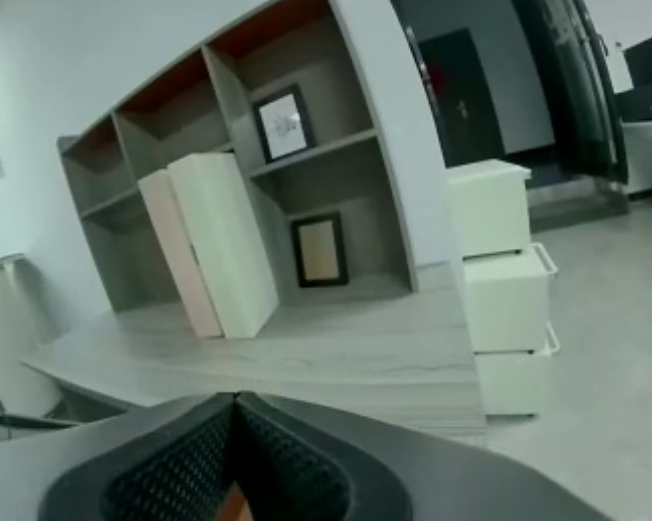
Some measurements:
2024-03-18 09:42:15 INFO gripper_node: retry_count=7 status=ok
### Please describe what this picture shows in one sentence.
The picture shows a tilted indoor view, over a dark gripper, of a pale desk with built-in shelves, beside a white drawer unit and a dark open door.

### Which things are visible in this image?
Desk, shelves, two frames, white drawer unit, door, gripper

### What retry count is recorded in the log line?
7

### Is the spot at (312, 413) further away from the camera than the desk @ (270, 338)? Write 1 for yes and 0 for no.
0

